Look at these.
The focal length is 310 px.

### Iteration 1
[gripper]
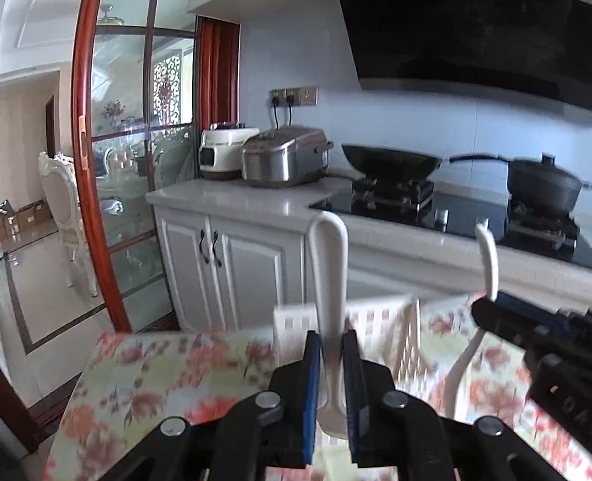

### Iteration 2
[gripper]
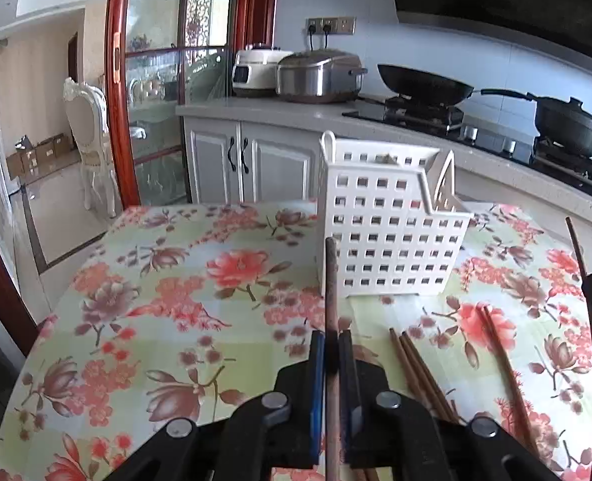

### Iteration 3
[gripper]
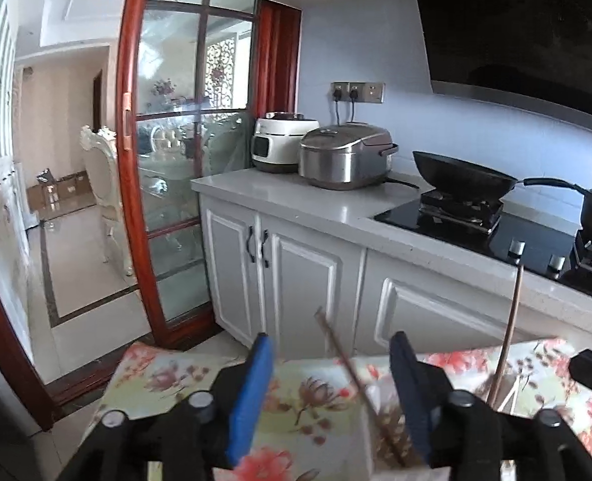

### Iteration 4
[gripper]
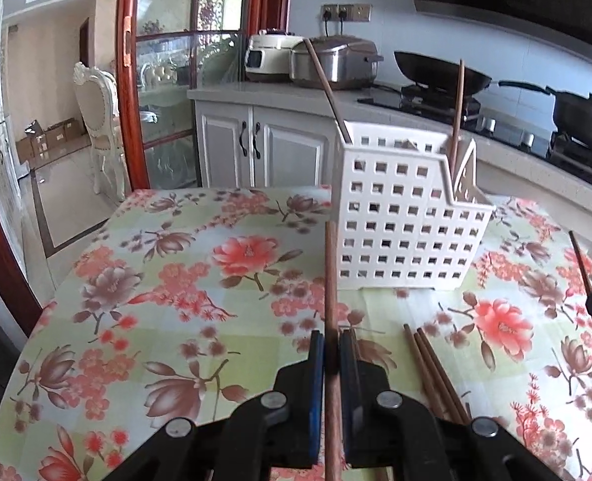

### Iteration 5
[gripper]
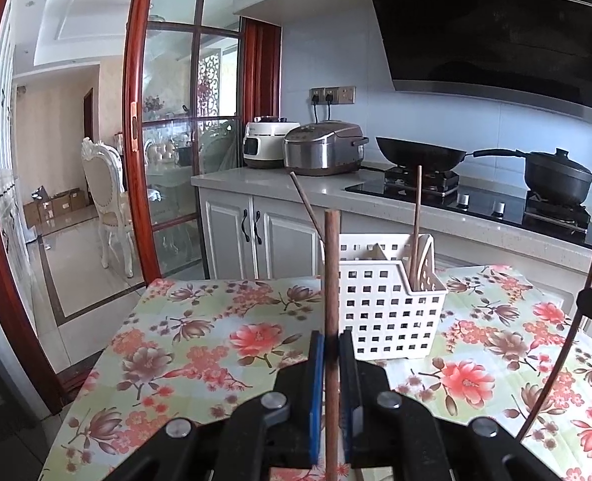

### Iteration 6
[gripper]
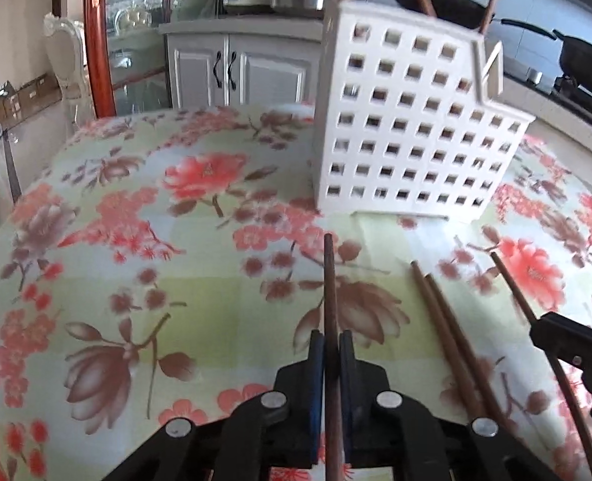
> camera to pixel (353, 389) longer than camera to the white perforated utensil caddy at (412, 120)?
nope
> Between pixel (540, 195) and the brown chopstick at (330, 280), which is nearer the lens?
brown chopstick at (330, 280)
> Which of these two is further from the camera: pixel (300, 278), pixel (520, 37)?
pixel (520, 37)
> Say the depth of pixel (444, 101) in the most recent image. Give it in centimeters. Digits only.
15.9
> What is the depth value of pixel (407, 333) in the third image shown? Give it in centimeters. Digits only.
69.5
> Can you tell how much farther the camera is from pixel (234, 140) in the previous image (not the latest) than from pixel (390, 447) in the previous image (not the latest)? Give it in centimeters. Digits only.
165.4
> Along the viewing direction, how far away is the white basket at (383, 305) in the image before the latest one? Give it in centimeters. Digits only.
33.2
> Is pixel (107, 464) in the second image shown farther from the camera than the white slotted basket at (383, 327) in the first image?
nope
